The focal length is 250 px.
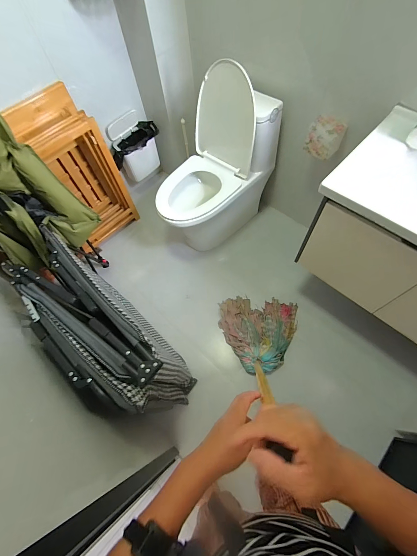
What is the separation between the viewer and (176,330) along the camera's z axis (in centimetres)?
144.0

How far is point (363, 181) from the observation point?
0.90m

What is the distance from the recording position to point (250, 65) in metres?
1.35

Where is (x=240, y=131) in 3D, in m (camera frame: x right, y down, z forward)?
(0.158, -0.713, 1.241)

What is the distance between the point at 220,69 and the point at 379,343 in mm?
1446

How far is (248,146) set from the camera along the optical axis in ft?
4.13

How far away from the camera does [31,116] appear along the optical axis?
1213mm

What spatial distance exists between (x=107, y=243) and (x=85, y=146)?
577mm

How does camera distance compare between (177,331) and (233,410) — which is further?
(177,331)

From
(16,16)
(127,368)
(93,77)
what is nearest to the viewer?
(127,368)

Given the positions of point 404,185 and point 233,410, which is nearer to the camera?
point 233,410

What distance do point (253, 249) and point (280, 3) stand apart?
113.0 centimetres

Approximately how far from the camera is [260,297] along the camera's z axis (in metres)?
1.49

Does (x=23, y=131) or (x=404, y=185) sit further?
(x=23, y=131)

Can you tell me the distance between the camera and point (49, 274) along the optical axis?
1.12 metres

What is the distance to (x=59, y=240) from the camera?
2.985 ft

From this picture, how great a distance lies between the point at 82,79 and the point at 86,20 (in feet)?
0.79

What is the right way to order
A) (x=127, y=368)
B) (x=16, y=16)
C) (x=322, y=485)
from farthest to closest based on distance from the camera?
(x=16, y=16)
(x=127, y=368)
(x=322, y=485)

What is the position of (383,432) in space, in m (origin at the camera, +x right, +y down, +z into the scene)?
(0.775, 0.685, 1.128)

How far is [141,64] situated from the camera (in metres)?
1.42

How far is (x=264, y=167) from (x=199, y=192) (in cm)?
39.7

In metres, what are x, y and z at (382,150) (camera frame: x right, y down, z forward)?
(0.600, -0.440, 0.877)

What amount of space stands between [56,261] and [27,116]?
0.83 metres
